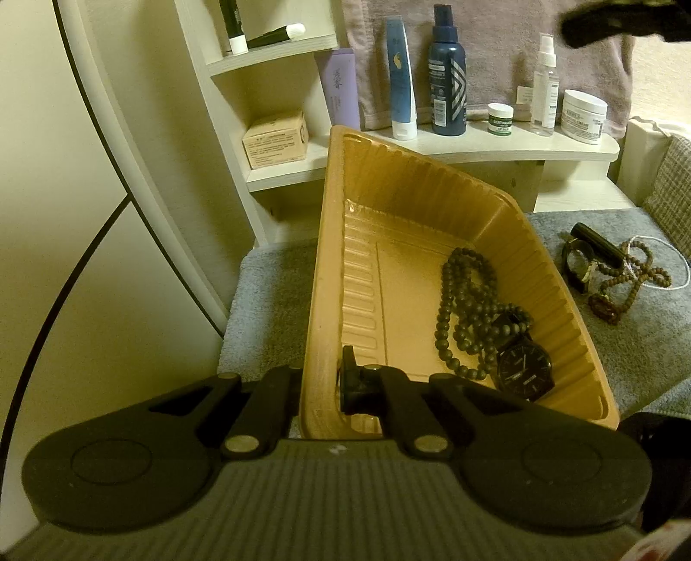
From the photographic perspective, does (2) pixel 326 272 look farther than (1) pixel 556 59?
No

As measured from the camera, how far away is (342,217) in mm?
179

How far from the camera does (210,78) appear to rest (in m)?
0.238

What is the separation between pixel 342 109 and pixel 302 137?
2.14 inches

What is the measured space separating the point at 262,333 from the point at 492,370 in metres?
0.209

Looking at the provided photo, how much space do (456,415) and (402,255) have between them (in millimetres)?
216

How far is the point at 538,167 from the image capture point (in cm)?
31.0

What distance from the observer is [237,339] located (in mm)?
301

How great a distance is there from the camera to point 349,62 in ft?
0.862

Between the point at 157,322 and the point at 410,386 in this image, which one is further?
the point at 157,322

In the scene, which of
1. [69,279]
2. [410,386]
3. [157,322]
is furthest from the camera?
[157,322]

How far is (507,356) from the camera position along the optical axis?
0.692ft

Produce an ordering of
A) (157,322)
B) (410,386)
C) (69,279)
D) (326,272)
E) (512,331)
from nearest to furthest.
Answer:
(410,386) < (326,272) < (512,331) < (69,279) < (157,322)

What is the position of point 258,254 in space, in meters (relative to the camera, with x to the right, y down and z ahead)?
(-0.093, -0.025, 0.379)

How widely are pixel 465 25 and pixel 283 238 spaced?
1.143ft

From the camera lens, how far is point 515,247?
28.5 cm

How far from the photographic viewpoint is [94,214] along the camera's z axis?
0.968 ft

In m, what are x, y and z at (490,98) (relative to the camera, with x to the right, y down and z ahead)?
(0.192, -0.219, 0.322)

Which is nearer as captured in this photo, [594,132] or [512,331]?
[512,331]

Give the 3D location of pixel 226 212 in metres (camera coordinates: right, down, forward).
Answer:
(-0.167, -0.094, 0.463)

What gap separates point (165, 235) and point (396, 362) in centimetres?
39.1

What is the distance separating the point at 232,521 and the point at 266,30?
0.399 meters

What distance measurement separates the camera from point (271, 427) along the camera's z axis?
0.211 ft
